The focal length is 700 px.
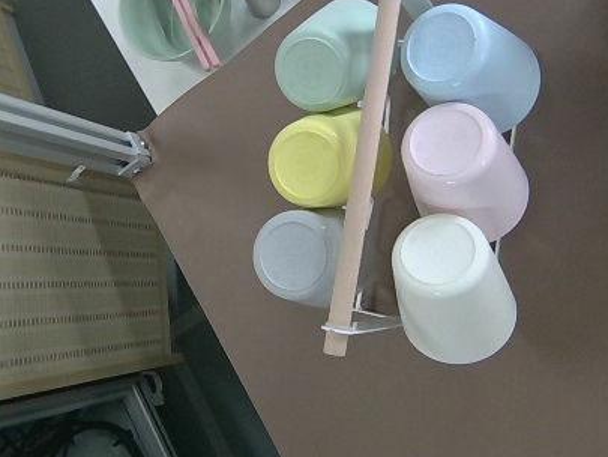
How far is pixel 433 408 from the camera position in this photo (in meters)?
0.585

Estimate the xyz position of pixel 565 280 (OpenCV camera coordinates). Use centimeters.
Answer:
(20.1, 4.0, 54.7)

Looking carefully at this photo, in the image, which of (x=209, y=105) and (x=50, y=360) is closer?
(x=209, y=105)

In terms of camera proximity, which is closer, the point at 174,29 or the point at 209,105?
the point at 209,105

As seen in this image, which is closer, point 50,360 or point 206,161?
point 206,161

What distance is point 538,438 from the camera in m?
0.556

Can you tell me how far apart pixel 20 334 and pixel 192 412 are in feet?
1.624

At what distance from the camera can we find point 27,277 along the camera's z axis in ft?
3.725

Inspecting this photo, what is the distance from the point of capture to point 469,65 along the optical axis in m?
0.419

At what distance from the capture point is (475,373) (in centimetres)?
57.3

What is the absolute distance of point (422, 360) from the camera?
1.928 ft

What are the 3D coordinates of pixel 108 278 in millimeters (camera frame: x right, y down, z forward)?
(-371, 95, 1326)

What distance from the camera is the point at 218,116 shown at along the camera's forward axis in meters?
0.666

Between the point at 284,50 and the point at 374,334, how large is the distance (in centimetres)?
26.0

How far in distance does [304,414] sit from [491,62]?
35.0 centimetres

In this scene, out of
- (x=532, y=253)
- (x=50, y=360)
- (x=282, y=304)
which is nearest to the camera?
(x=532, y=253)

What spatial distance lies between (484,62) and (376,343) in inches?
10.67

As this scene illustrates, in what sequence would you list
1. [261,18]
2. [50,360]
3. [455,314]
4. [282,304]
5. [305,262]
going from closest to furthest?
[455,314] < [305,262] < [282,304] < [261,18] < [50,360]

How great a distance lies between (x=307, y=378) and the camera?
24.57 inches

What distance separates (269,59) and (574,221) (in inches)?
11.81

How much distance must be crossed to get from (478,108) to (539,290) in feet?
0.644

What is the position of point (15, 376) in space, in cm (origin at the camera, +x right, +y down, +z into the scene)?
(-43.1, 22.1, 105.1)

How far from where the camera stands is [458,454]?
578 mm
